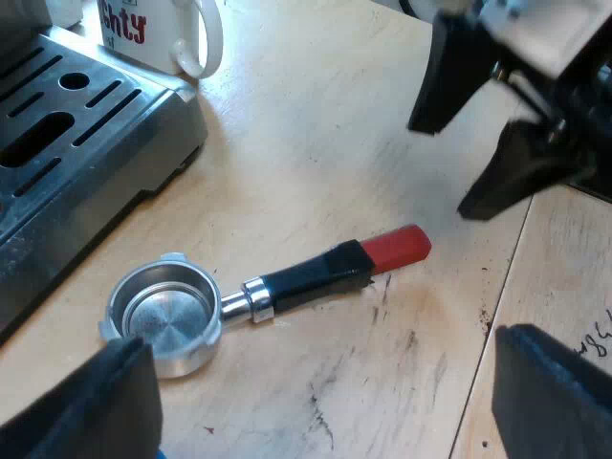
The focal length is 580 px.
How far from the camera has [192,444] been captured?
0.306m

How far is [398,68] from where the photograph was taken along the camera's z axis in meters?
0.556

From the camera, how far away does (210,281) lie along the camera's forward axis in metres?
0.319

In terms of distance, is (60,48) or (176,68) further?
(176,68)

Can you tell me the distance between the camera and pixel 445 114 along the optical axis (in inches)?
14.01

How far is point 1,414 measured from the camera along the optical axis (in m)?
0.300

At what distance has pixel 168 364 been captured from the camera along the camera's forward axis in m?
0.305

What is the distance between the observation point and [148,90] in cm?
38.9

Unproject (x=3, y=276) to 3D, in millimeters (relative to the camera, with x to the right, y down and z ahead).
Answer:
(-156, 17, 293)

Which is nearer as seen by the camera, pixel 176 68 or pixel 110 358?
pixel 110 358

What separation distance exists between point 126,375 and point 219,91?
42.3 centimetres

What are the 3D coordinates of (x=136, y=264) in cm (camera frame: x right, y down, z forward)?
(-11.3, 1.3, 37.0)

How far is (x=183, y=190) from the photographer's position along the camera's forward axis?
0.416 m

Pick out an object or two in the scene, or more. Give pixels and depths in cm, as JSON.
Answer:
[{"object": "wooden table", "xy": [316, 115], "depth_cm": 49.3}, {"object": "white mug", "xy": [163, 38], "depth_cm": 46.2}, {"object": "holder", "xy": [287, 282], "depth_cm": 34.8}, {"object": "drip tray", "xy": [57, 124], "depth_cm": 36.5}, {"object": "espresso machine", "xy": [153, 158], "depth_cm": 37.8}]

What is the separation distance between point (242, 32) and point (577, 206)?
13.32 inches

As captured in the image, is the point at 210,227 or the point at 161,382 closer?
the point at 161,382

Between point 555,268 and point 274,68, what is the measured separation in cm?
29.3

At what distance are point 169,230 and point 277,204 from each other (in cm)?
8.0
